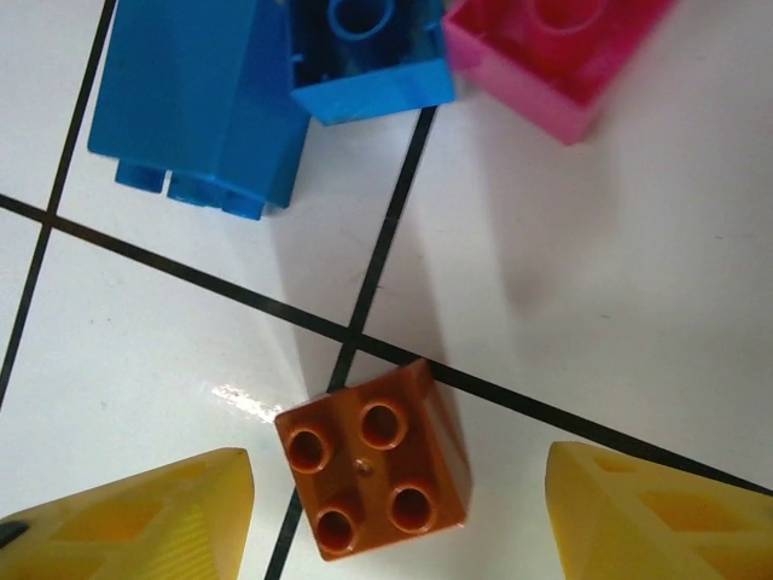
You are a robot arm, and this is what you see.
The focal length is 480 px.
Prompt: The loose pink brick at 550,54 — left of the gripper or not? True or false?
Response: False.

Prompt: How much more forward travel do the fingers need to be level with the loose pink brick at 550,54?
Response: 0.030 m forward.

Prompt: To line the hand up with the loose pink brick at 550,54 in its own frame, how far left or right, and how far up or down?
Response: 0.028 m right, 0.073 m up.

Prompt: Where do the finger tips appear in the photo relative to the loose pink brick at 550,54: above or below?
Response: Below.

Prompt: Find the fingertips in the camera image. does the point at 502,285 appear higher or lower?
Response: Higher.

